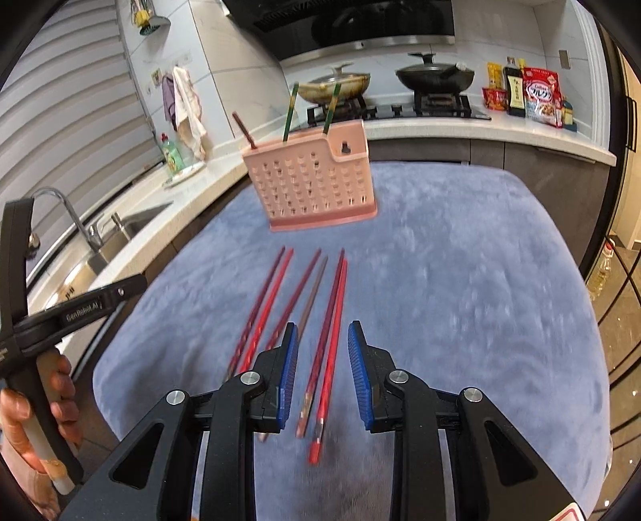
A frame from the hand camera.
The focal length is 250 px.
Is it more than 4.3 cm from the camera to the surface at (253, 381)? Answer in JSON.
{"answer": true}

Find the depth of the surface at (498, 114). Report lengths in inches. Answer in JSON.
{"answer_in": 25.6}

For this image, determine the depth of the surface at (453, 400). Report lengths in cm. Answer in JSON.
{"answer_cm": 6.6}

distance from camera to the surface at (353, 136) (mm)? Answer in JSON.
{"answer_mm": 345}

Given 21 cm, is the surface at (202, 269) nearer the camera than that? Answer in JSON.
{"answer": false}

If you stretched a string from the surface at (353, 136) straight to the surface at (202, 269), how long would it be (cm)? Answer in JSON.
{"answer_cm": 33.0}

